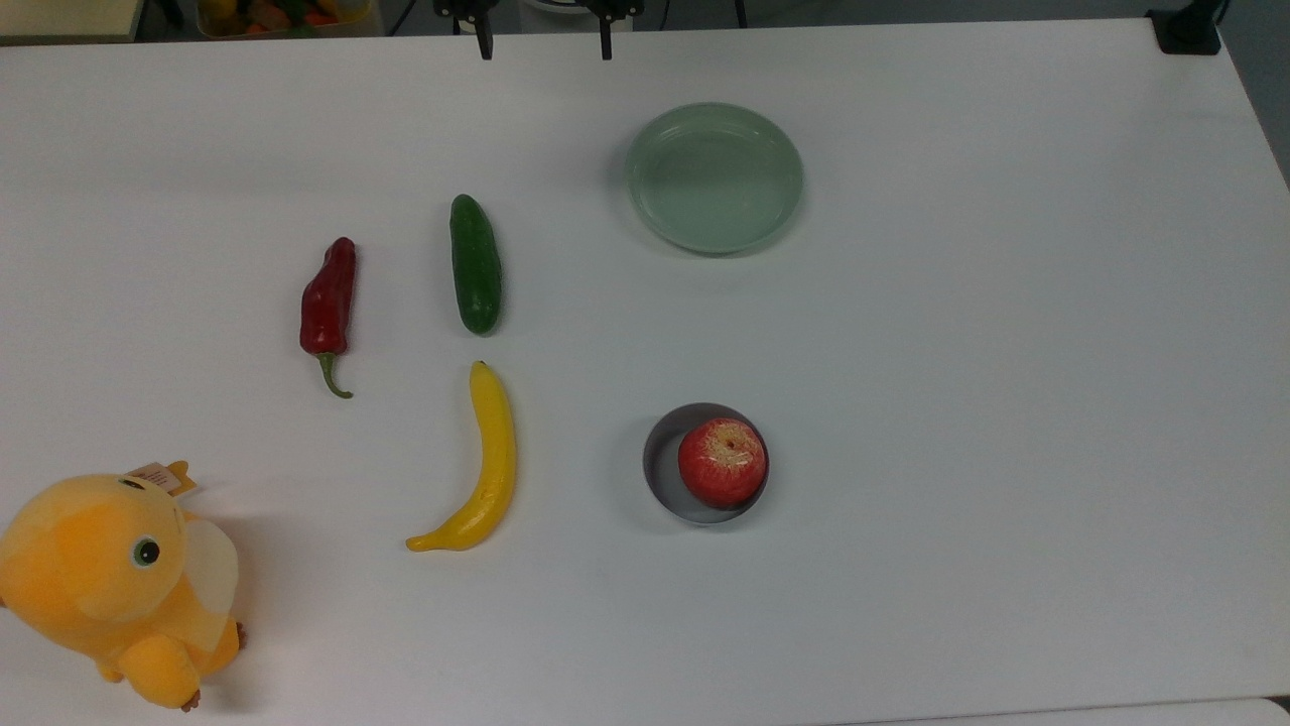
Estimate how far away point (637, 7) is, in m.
0.647
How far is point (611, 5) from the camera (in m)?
0.652
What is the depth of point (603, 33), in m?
0.670
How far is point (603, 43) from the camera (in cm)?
67.9
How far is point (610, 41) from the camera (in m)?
0.682
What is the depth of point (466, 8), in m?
0.652
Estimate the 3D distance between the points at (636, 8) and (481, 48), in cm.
12.5
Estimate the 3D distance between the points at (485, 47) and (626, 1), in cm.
11.7
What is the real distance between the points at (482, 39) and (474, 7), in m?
0.031
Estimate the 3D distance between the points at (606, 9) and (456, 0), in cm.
10.9
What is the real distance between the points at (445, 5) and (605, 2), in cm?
11.4
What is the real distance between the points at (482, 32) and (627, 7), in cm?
11.2
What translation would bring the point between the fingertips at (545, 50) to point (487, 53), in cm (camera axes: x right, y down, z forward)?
-4.4, 0.6, -1.0
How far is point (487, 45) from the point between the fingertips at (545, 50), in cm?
4.5
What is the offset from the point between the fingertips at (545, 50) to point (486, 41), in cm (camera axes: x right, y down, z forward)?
-4.4, -0.2, -1.4
